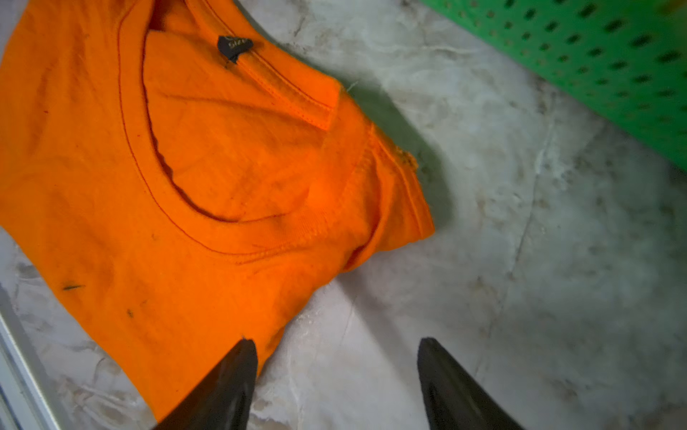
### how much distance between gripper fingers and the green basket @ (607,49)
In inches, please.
It measures 5.0 inches.

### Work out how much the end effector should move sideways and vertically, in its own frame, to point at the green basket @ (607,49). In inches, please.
Move the gripper 3.1 inches right and 3.8 inches up.

